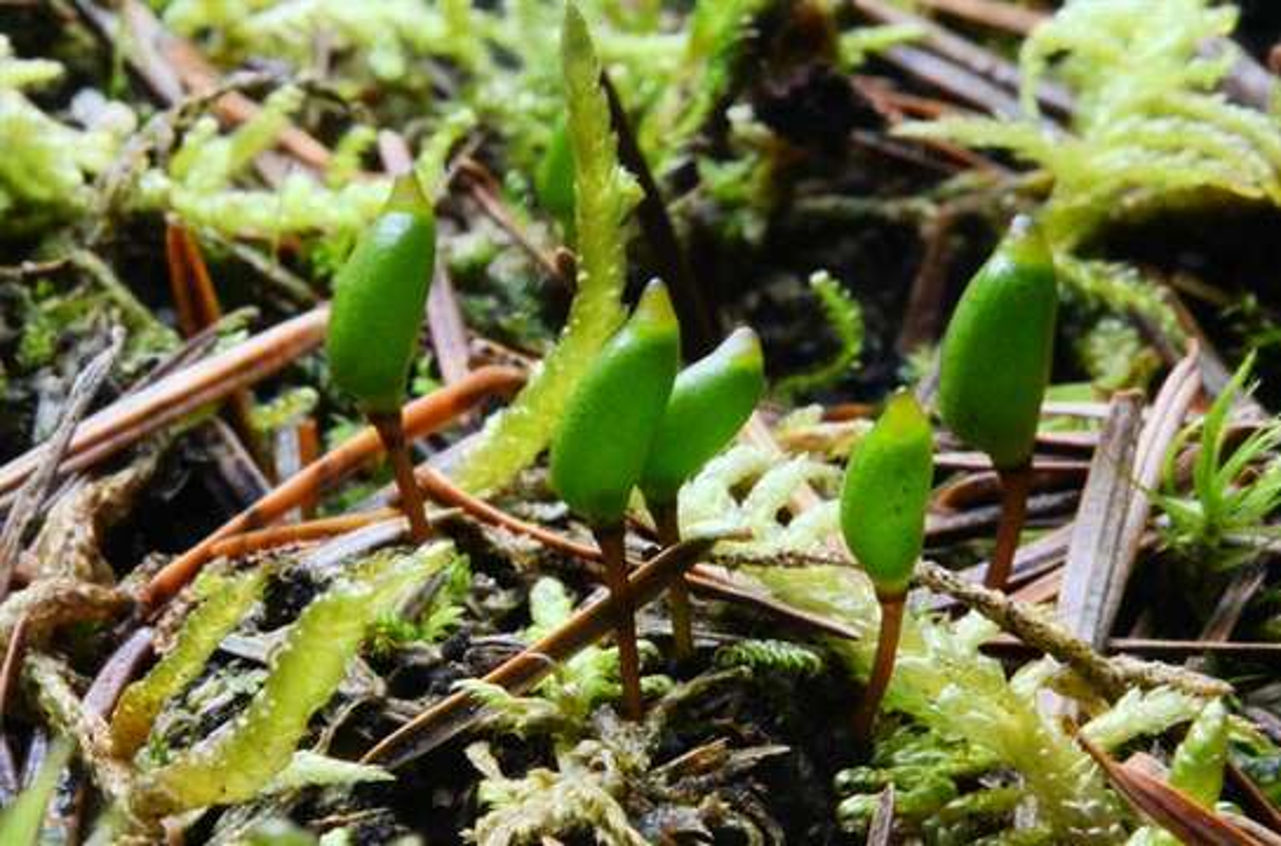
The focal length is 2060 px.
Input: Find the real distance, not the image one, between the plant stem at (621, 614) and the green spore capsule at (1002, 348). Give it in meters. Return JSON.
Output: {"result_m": 0.012}
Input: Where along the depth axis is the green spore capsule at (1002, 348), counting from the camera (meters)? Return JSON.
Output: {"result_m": 0.051}
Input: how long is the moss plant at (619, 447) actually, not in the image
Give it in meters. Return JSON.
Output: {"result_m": 0.010}
